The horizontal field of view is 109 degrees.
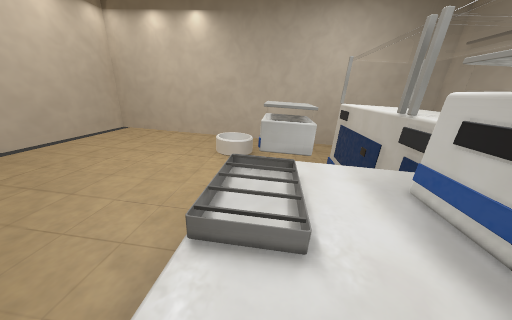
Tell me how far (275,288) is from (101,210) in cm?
203.1

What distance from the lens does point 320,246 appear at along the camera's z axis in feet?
1.624

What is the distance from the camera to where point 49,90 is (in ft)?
11.130

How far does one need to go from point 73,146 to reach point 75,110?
1.042 m

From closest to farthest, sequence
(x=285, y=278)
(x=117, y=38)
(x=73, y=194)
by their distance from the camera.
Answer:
(x=285, y=278)
(x=73, y=194)
(x=117, y=38)

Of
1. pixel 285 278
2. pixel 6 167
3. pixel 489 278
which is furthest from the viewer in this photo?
pixel 6 167

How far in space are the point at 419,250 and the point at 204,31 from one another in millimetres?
5020

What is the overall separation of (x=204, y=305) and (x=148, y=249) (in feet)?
4.246

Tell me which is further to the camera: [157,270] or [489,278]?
[157,270]

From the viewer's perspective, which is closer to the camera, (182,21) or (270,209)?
(270,209)

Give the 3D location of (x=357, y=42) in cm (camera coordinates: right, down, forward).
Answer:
(211.6, -245.0, 386.2)

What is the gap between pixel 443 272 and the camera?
1.452ft

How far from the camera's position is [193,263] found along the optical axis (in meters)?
0.424

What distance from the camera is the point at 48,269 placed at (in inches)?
46.21

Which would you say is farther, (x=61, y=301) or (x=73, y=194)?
(x=73, y=194)

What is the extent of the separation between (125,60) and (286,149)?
527.4 centimetres

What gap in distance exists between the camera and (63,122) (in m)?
3.666

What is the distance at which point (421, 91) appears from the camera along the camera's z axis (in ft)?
3.944

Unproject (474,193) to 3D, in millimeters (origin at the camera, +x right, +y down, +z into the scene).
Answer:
(651, 100, 552)

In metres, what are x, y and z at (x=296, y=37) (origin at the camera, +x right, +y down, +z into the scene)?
(0.865, -2.616, 3.956)

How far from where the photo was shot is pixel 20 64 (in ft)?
9.785

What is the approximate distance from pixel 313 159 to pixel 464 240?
118.11 inches

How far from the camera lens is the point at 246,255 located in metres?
0.453
